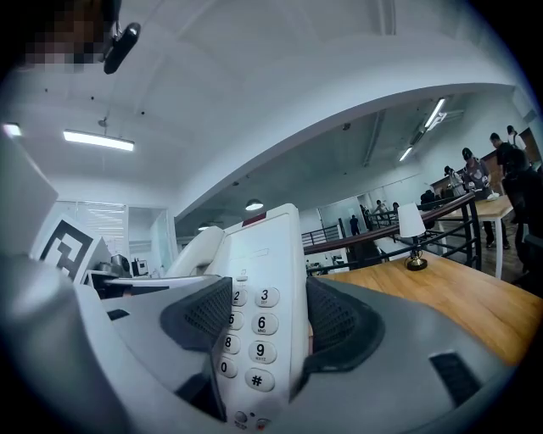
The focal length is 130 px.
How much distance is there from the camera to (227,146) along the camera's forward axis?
1.819 metres

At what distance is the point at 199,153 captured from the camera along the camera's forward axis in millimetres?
2302

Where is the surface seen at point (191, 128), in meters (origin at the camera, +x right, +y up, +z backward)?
(-1.684, 1.847, -2.177)

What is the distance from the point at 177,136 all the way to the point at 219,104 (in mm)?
1181

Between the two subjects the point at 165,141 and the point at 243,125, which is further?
the point at 165,141

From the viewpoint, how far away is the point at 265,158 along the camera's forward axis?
5.066 ft

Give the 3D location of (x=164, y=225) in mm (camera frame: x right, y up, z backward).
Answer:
(-2582, -279, -2596)

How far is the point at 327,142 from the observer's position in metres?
3.401

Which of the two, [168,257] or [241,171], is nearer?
[241,171]

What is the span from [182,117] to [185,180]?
1.367 meters

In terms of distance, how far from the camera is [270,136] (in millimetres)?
1400

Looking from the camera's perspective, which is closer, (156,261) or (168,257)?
(168,257)

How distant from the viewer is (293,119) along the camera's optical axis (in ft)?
4.100

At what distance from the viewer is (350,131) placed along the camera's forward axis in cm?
298.1

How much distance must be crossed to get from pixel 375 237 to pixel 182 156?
407.7 cm

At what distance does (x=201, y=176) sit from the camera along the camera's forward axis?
218.5cm

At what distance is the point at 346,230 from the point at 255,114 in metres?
6.330

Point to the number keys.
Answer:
[255, 326]
